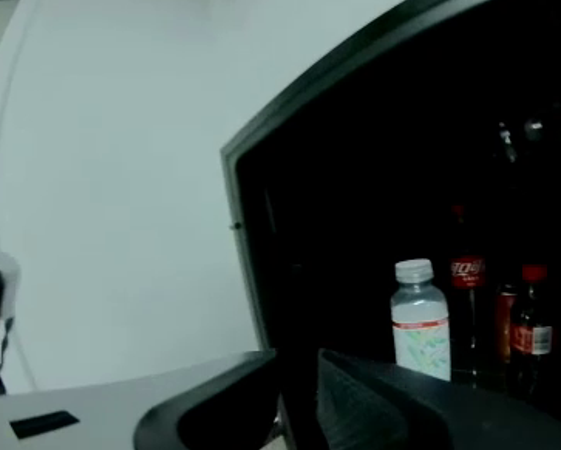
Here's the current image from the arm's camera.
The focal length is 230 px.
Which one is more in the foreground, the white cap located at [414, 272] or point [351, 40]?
point [351, 40]

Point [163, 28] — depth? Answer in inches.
35.2 inches

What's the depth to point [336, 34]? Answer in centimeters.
54.6 centimeters

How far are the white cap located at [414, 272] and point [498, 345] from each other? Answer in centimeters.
20.9 centimeters

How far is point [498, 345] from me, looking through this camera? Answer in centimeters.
23.0 centimeters

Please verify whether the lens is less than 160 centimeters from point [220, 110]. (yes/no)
yes

